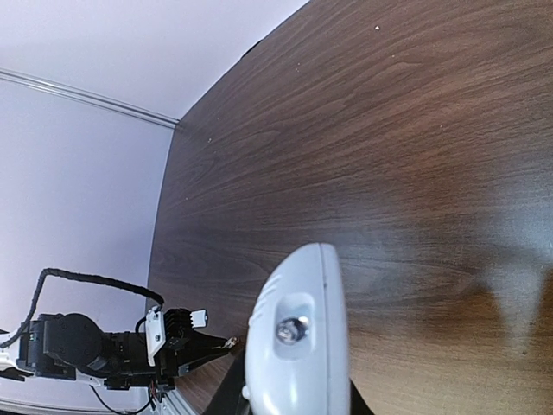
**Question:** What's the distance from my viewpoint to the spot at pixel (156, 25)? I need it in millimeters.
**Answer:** 510

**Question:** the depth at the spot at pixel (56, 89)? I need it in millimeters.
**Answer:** 696

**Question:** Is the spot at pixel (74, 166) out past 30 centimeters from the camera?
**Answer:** Yes.

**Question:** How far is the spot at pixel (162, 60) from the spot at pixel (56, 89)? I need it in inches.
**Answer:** 16.9

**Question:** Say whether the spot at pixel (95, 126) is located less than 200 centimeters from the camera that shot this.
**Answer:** Yes.

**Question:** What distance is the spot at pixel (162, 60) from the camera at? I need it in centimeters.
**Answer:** 62.9

